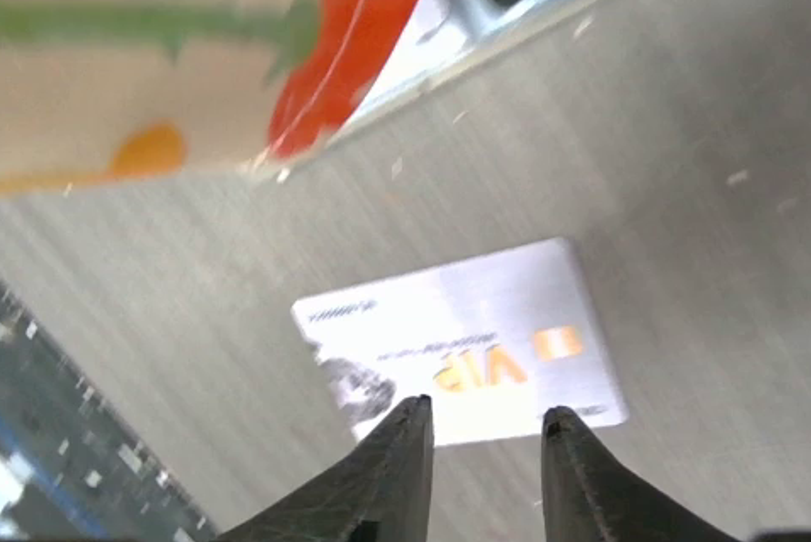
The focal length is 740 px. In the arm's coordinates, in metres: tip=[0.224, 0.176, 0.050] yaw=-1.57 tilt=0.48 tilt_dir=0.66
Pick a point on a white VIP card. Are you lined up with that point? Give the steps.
White VIP card: at (474, 333)
Going straight down, the gripper lands at: (540, 321)
Offset right in the picture ≈ -0.018 m
Offset up in the picture ≈ -0.007 m
Picture right, in the arm's axes = (cos(yaw), sin(yaw)) = (cos(-1.57), sin(-1.57)) = (0.001, -1.000)
Picture up, in the arm's axes = (-sin(yaw), cos(yaw)) = (1.000, 0.001)
Move = offset right × picture right + offset up × picture up = -0.018 × (0.001, -1.000) + (-0.007) × (1.000, 0.001) = (-0.007, 0.018) m
New position = tip + move = (0.224, 0.176) + (-0.007, 0.018) = (0.217, 0.194) m
Distance to move = √((-0.007)² + 0.018²) = 0.019 m
Lined up (within 0.02 m)? 0.019 < 0.02, so yes
